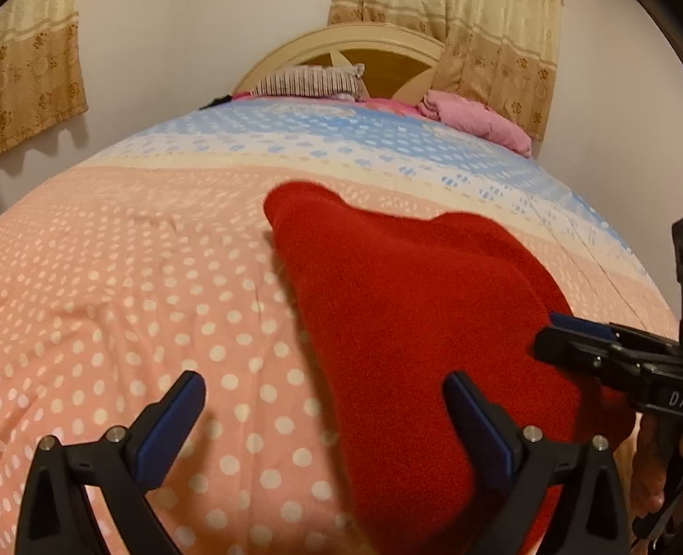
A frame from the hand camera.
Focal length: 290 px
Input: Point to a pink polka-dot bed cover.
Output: <118, 299>
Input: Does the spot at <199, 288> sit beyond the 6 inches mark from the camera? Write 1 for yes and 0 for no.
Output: 1
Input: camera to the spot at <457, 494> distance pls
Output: about 2.7 inches
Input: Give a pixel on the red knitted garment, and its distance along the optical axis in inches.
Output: <399, 308>, 5.0 inches
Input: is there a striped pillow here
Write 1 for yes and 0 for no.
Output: 1
